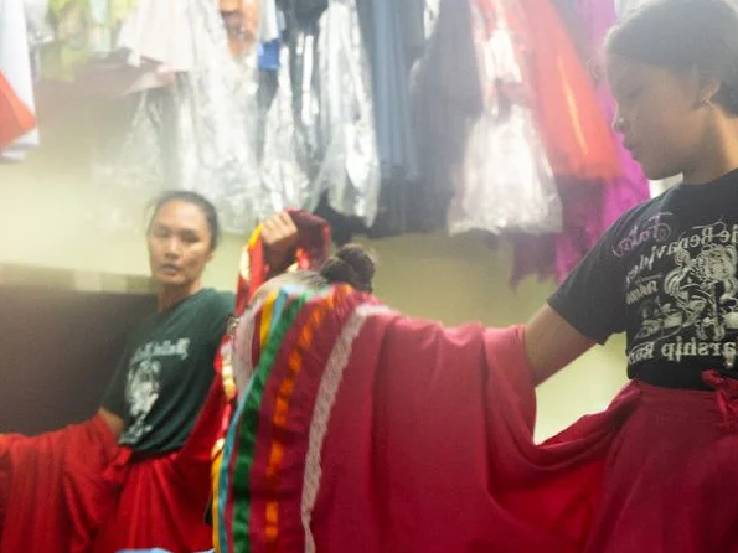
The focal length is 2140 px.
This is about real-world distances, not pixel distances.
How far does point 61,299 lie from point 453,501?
350 centimetres

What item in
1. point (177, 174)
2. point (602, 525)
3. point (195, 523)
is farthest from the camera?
point (177, 174)

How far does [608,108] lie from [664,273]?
14.1ft

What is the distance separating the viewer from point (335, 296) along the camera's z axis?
2.91 metres

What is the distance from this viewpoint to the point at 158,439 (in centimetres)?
504

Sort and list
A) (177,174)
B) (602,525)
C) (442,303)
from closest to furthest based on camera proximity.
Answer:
(602,525), (177,174), (442,303)

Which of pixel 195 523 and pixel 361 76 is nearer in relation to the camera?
pixel 195 523

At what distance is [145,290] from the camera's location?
6232 millimetres

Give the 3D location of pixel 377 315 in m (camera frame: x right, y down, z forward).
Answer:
(0.01, 0.05, 2.89)

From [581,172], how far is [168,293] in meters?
1.86

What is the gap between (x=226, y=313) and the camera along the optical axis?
5046mm

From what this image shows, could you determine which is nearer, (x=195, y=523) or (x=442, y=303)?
(x=195, y=523)

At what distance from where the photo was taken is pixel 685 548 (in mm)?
2546

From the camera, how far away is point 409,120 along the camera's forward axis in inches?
250

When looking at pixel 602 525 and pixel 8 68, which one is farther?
pixel 8 68

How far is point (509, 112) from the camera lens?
652 centimetres

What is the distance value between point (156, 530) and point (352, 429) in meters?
2.22

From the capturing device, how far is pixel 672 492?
2.60 metres

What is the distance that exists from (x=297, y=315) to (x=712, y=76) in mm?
638

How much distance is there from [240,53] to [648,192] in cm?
164

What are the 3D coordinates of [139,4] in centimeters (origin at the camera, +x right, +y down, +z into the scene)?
(-60, -71, 568)

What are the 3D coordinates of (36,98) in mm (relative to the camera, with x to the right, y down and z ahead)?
(-912, -490, 5985)

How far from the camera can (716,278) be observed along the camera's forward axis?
2673mm
